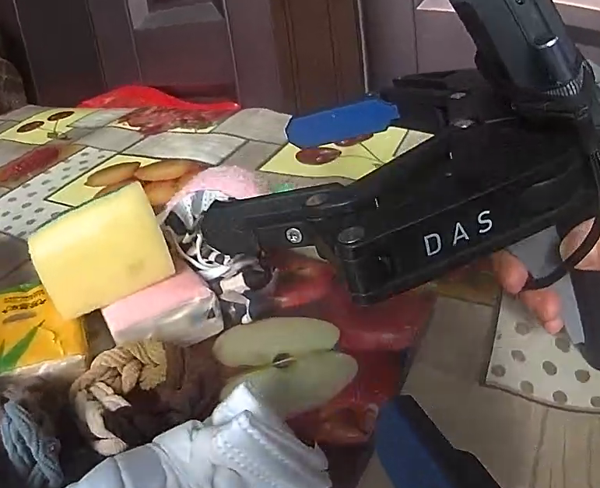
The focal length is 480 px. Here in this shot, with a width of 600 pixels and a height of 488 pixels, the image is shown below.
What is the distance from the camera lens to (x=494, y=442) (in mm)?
173

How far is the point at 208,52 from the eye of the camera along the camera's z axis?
80.8cm

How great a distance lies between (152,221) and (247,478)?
0.385 feet

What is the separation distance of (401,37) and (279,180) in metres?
0.408

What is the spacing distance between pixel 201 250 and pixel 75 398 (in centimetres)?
9.2

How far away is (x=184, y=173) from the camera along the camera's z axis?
1.308ft

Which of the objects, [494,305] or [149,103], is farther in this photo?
[149,103]

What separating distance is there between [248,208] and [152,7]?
2.686ft

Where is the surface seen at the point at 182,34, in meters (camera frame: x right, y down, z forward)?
(-0.198, -0.390, 0.809)

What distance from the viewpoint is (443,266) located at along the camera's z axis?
0.126 meters

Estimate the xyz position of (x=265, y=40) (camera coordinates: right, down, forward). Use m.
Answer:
(-0.042, -0.332, 0.736)

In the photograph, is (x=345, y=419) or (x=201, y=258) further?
(x=201, y=258)

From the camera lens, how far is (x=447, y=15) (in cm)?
60.8

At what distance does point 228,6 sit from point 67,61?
0.363 metres

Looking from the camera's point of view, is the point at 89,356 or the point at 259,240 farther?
the point at 89,356

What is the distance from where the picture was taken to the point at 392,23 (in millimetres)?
645

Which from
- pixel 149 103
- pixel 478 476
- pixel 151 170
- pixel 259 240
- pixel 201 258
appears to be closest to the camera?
pixel 478 476

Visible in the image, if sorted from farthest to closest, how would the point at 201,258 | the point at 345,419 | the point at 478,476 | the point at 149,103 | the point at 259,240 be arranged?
the point at 149,103
the point at 201,258
the point at 345,419
the point at 259,240
the point at 478,476

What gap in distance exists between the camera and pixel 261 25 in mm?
726

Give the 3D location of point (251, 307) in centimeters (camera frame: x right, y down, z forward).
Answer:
(-2.2, 3.0, 22.2)

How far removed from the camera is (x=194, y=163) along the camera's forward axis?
41.3cm

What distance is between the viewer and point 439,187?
0.426 feet

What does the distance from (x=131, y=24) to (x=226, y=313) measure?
822mm
